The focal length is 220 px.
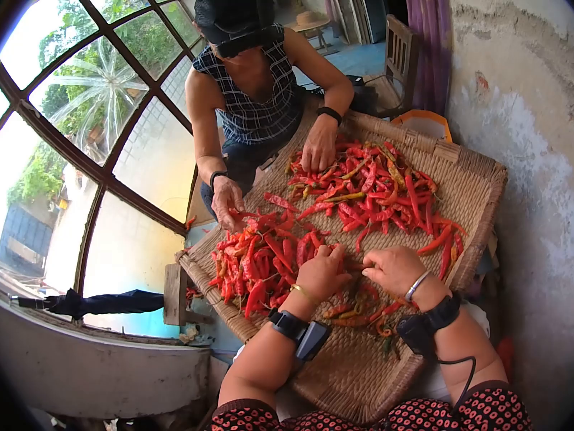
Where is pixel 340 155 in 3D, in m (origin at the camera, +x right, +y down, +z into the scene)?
(0.132, -0.149, 0.526)

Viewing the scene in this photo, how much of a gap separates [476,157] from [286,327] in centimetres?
49.4

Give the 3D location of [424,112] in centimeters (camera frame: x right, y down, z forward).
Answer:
(49.9, -37.4, 62.7)

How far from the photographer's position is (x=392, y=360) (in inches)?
12.92

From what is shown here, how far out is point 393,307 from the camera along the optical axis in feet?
1.240

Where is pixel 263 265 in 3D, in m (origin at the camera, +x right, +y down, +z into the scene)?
(-0.049, 0.104, 0.447)

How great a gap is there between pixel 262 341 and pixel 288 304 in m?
0.076

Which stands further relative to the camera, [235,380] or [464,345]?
[235,380]

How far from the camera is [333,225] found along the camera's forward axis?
50.0 cm

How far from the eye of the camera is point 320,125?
49.9 cm

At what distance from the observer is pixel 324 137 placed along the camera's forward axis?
48.8cm

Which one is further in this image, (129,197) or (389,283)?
(129,197)

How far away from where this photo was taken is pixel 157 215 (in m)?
1.040

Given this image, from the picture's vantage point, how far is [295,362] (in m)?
0.317

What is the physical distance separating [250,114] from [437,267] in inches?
25.99

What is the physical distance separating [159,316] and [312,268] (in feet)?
2.849

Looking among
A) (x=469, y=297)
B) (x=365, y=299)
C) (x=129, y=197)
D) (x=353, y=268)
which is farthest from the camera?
(x=129, y=197)

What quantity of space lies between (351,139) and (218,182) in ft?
1.180

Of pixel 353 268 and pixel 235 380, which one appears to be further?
pixel 353 268

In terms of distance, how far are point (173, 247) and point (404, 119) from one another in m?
1.247

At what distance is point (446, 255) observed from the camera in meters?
0.376

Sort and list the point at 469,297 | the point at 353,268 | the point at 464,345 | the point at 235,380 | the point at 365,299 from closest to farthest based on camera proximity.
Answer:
the point at 464,345
the point at 235,380
the point at 365,299
the point at 353,268
the point at 469,297

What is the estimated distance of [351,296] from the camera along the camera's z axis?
42.0 cm
